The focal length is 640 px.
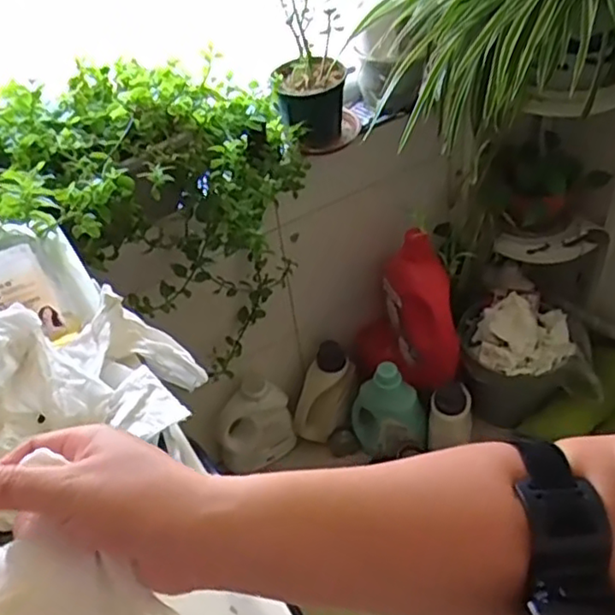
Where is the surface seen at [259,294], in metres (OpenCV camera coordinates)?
(-0.099, -0.027, 1.324)

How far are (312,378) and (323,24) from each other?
2.693ft

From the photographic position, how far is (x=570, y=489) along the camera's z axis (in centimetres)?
29.5

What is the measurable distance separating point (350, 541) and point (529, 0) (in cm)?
101.2

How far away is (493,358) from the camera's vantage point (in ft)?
4.999

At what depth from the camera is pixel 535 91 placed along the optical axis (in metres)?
1.290

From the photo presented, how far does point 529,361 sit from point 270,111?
2.705 ft

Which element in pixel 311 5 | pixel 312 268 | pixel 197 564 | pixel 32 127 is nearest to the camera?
pixel 197 564

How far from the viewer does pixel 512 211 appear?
4.994 ft

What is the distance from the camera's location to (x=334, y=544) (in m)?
0.288

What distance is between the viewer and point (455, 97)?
1.127 m

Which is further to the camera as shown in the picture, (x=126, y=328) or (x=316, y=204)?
(x=316, y=204)

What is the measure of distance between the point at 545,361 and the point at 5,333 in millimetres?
1268

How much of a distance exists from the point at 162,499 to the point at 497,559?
0.150 meters

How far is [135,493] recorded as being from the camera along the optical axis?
0.921ft

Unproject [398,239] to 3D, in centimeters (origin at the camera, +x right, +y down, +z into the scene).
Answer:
(19.8, -15.0, 139.6)

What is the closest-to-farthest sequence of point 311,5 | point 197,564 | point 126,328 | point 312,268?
point 197,564
point 126,328
point 311,5
point 312,268

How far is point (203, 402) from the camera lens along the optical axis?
1.508 meters

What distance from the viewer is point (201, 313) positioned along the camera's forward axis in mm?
1325

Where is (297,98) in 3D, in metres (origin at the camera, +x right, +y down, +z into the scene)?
(-0.019, -0.387, 1.177)

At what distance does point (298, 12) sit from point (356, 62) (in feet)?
0.675

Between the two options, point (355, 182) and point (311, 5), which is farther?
point (355, 182)

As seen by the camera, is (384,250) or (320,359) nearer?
(384,250)
